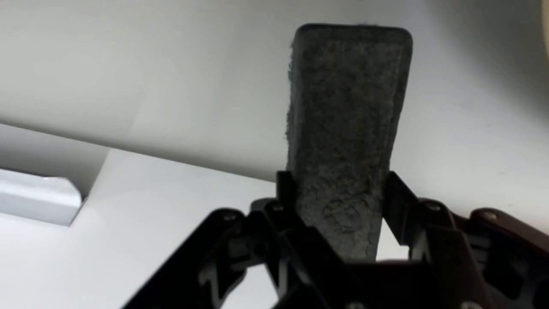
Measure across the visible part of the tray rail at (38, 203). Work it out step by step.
Physical size ~ 4.9 cm
Edges: (36, 219), (42, 176)
Apparent size = sqrt((42 - 36)**2 + (219 - 176)**2) = 43 px
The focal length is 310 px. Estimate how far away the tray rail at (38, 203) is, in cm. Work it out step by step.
Depth = focal length * physical size / apparent size = 310 * 4.9 / 43 = 35.3 cm
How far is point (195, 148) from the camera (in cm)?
42.4
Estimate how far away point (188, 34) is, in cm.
31.1
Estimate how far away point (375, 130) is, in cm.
13.9
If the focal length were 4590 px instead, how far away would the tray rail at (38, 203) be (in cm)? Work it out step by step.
Depth = focal length * physical size / apparent size = 4590 * 4.9 / 43 = 523.0 cm
